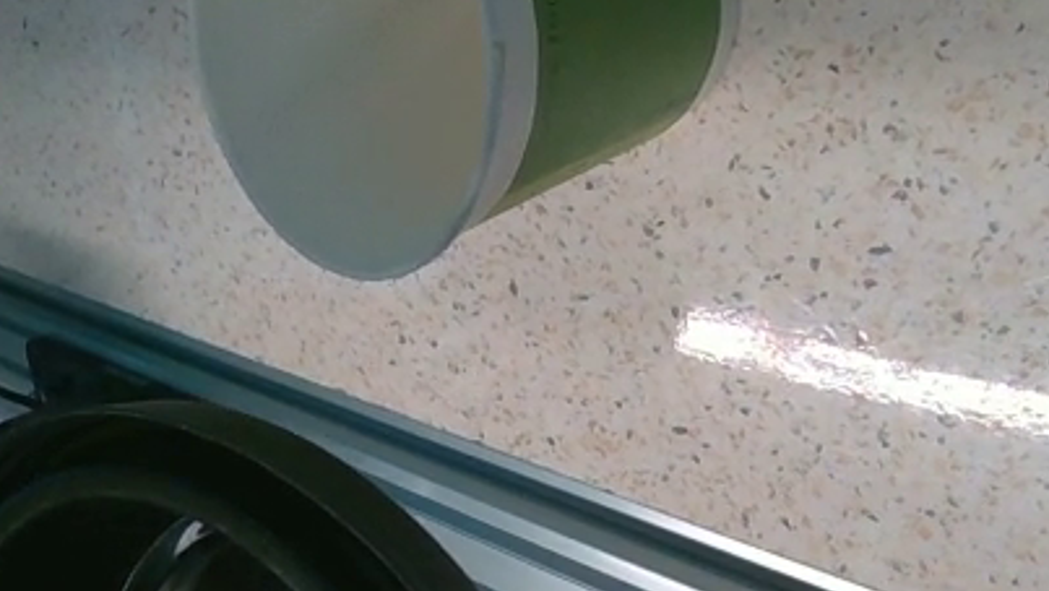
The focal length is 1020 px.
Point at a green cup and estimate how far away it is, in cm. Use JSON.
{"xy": [532, 55], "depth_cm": 17.8}
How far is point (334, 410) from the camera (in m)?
0.43
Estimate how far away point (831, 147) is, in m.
0.25
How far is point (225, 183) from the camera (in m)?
0.42
